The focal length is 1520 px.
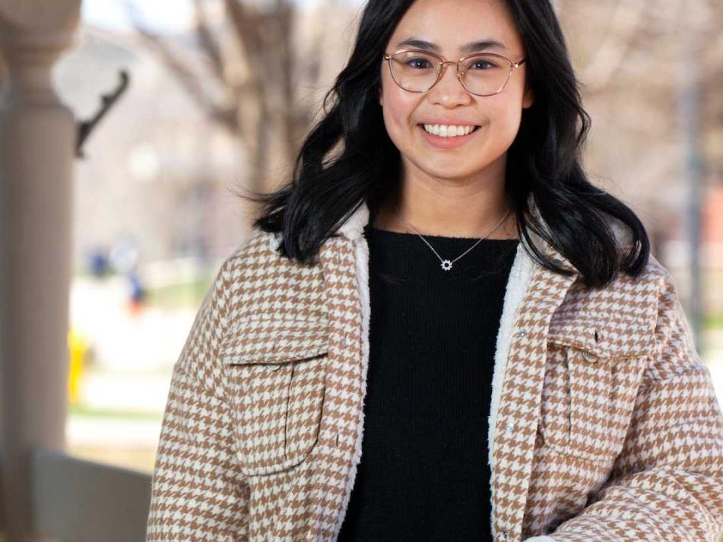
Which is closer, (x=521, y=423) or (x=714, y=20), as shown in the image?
(x=521, y=423)

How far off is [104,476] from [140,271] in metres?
25.9

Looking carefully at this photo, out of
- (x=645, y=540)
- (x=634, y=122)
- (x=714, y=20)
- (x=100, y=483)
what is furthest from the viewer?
(x=634, y=122)

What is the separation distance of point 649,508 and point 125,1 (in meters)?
7.53

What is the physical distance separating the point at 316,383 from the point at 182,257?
31.4 metres

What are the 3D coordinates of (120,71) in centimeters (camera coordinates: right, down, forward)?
(-65, -54, 413)

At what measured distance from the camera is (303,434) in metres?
1.86

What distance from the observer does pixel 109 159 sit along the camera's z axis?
30342mm

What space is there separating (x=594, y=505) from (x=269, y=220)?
58 centimetres

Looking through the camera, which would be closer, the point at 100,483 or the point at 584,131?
the point at 584,131

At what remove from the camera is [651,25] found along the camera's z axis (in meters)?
12.7

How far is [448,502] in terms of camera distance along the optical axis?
6.05ft

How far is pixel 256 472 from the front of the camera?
1.90 m

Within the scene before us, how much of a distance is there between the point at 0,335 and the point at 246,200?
1.24m

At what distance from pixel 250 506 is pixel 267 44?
7.17 m

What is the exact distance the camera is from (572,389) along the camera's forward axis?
183 centimetres

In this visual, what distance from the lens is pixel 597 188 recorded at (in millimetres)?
2052

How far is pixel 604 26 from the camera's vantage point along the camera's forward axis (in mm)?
12556

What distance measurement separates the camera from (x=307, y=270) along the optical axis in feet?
6.42

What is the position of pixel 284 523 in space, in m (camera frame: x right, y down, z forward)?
(-0.09, 0.31, 1.85)

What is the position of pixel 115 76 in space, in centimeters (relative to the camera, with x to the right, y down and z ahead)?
(-67, -53, 413)

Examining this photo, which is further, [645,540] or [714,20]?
[714,20]

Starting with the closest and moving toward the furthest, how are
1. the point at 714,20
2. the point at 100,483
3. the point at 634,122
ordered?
1. the point at 100,483
2. the point at 714,20
3. the point at 634,122
